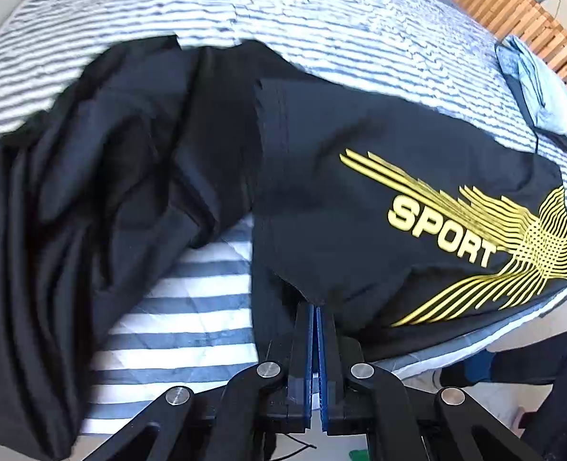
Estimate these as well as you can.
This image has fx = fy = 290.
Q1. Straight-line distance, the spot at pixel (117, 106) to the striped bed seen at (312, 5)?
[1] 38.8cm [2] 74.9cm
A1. 1

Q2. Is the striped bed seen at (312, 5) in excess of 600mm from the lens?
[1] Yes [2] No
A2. 2

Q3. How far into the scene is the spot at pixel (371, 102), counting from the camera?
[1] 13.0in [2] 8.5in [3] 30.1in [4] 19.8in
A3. 2

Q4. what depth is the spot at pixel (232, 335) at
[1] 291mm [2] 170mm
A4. 2

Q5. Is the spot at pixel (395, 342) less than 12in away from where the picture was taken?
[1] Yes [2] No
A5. 1

